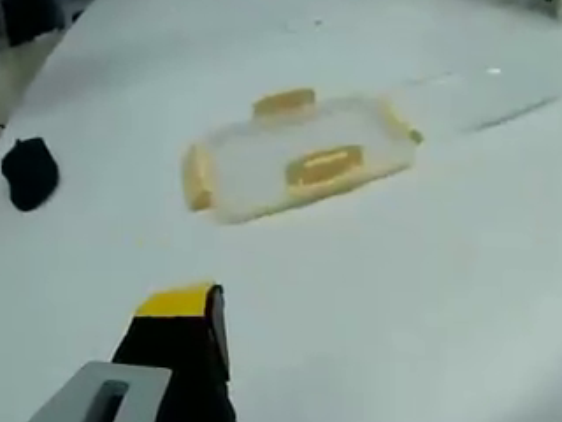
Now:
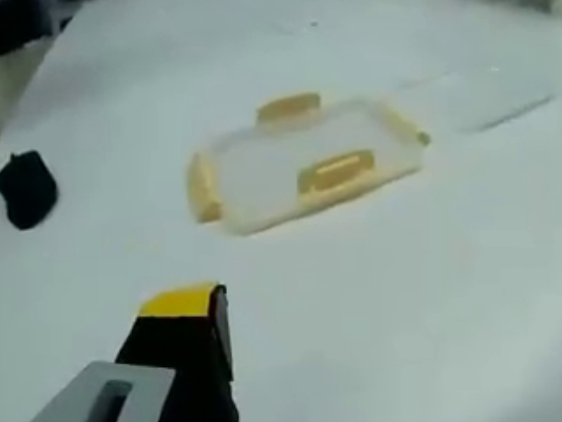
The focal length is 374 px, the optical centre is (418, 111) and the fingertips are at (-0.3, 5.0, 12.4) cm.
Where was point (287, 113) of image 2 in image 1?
[282, 108]
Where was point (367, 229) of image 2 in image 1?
[354, 223]
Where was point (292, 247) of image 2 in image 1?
[279, 237]
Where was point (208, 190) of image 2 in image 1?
[201, 180]
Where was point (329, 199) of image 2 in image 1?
[319, 192]
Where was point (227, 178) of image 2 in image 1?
[221, 170]
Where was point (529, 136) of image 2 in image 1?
[527, 137]
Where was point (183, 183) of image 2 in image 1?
[178, 173]
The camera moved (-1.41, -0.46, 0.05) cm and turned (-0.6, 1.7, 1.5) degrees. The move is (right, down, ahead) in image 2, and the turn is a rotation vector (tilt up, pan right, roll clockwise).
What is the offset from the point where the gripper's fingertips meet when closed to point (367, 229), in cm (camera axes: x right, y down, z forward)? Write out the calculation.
In image 1: (354, 223)
Lens distortion: small
Without the rotation = (354, 223) rotated by (0.6, -1.7, -1.5) degrees = (346, 221)
Parallax in x = 346 − 367 = -21 px
Pixels from centre = 346 − 418 = -72 px
Depth = (focal length × move right − pixels from centre × move ahead) / parallax = (374 × (-1.41) − (-72) × 0.05) / (-21) = (-527.34 − (-3.6)) / (-21) = -523.74 / (-21) = 24.9 cm
Right of the camera ≈ -3.5 cm
Down from the camera ≈ 8.1 cm
From the fingertips = (right, down, depth) − fingertips = (-3.5, 8.1, 24.9) − (-0.3, 5.0, 12.4) = (-3.2, 3.1, 12.5) cm
Would the fingertips close on that exact spot? no
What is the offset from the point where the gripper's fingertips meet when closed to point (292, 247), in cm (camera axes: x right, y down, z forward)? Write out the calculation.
In image 1: (279, 237)
Lens distortion: too large to triangulate
Depth by eye ≈ 22.3 cm
Right of the camera ≈ -8.2 cm
Down from the camera ≈ 8.8 cm
From the fingertips = (right, down, depth) − fingertips = (-8.2, 8.8, 22.3) − (-0.3, 5.0, 12.4) = (-7.9, 3.8, 9.9) cm
Would the fingertips close on that exact spot? no
